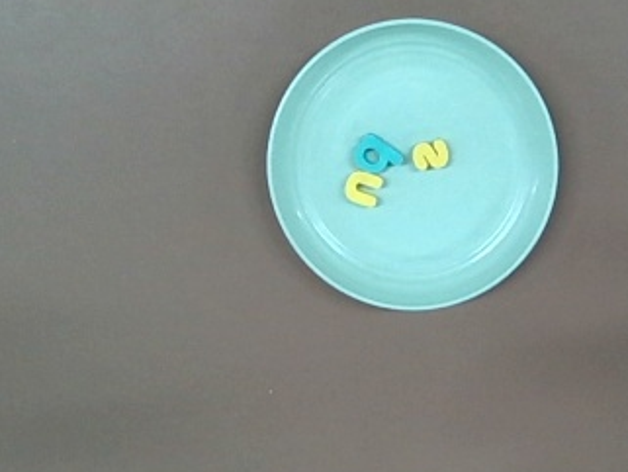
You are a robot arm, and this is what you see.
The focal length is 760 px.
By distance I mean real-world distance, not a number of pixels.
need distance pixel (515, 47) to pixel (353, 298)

8.4 inches.

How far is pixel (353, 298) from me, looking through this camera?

22.3 inches.

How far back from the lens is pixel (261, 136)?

21.7 inches.

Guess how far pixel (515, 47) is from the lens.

20.1 inches.

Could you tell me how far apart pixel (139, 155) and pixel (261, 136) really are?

3.5 inches.

